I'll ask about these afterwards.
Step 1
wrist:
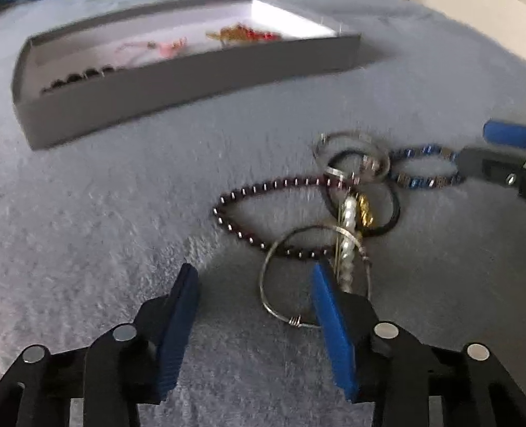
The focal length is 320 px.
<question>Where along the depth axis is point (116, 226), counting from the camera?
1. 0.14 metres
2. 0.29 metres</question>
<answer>1</answer>
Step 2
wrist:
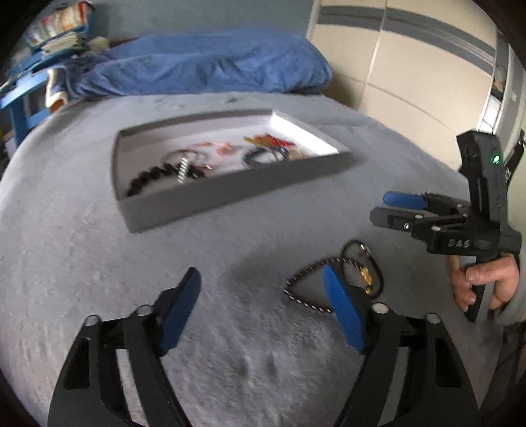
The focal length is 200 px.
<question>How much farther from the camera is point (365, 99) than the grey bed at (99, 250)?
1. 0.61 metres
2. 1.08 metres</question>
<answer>2</answer>
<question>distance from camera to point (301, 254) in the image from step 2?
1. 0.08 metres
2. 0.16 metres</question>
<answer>2</answer>
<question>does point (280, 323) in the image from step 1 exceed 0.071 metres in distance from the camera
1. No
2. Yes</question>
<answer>2</answer>
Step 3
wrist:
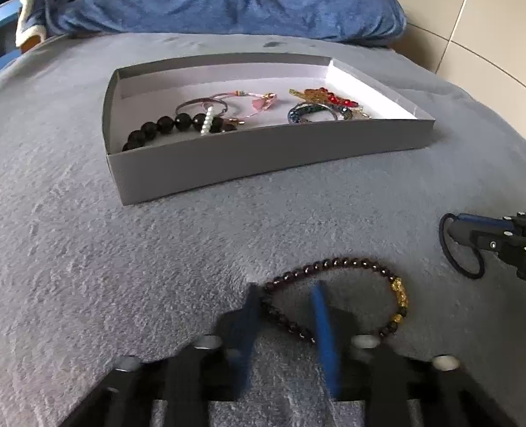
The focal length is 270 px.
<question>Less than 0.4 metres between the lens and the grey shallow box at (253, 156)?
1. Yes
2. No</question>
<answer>1</answer>
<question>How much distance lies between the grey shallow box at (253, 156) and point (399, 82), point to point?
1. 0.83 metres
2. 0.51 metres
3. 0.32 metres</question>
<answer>2</answer>
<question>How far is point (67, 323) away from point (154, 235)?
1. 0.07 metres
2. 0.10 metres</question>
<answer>1</answer>
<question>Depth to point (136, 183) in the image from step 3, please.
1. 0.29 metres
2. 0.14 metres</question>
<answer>2</answer>
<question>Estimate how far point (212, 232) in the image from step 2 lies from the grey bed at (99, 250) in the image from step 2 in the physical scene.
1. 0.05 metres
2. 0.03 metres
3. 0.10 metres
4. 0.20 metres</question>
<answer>3</answer>
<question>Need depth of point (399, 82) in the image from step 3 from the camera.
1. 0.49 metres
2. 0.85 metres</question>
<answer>1</answer>
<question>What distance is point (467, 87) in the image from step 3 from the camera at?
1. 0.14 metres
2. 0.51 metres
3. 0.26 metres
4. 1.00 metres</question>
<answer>4</answer>
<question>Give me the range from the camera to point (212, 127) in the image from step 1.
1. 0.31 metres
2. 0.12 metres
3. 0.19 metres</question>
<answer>3</answer>
